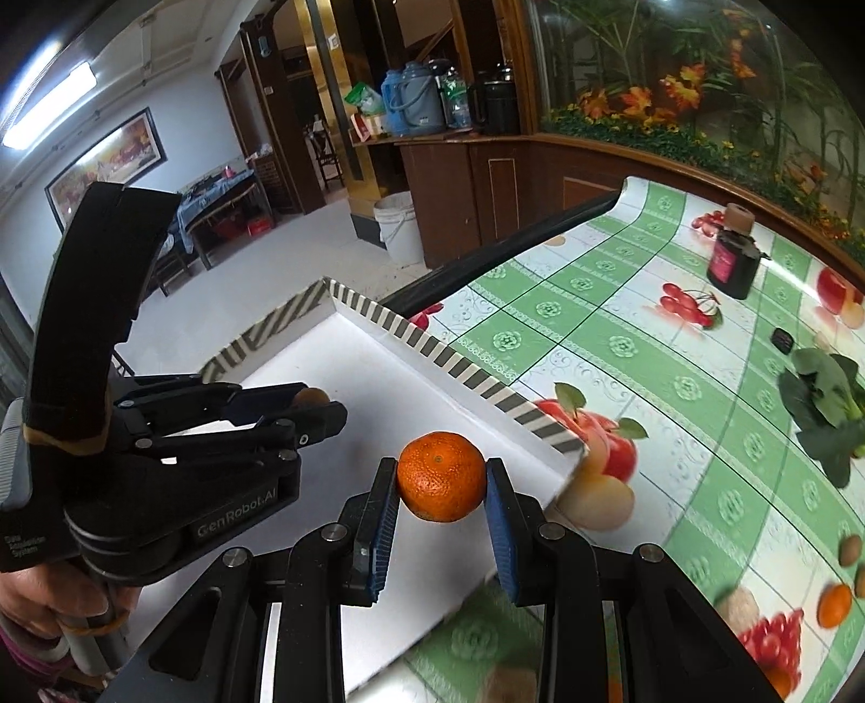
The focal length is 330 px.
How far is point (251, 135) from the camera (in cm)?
297.8
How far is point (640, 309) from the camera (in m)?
0.239
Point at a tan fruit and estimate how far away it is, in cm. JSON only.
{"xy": [593, 501], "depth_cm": 15.4}
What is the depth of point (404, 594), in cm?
13.7
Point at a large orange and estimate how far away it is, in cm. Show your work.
Pixel: (439, 469)
Edge pixels: (441, 431), (441, 522)
Span in pixels = 522 - 431 = 91 px
Actual span ≈ 3.2 cm
Distance from the camera = focal length × actual span / span in pixels = 330 × 3.2 / 91 = 11.6 cm
